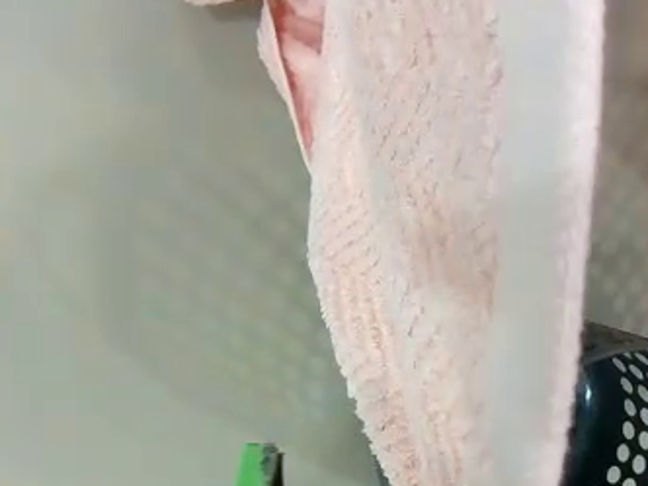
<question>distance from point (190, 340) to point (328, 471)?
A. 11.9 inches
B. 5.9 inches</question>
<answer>B.</answer>
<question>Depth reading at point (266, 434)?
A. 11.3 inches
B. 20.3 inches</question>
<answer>B.</answer>
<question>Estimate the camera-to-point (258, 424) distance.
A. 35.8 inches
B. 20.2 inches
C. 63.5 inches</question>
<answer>B.</answer>
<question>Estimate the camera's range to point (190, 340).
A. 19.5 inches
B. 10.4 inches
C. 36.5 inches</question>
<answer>A.</answer>
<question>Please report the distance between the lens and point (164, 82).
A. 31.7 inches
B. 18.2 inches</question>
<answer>B.</answer>
